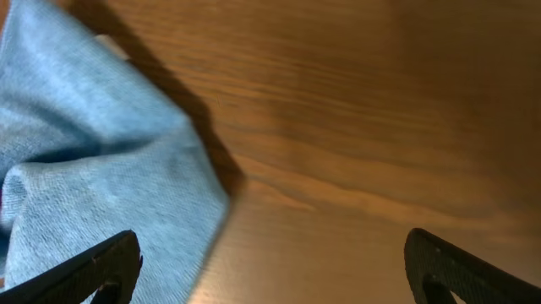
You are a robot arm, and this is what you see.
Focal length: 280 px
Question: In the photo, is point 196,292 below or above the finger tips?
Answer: Below.

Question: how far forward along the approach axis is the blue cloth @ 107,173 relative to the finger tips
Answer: About 10.1 centimetres.

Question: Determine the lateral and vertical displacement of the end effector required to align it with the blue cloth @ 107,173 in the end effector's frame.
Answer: 11.7 centimetres left, 2.6 centimetres down.

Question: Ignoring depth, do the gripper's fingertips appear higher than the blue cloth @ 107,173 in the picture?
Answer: No.

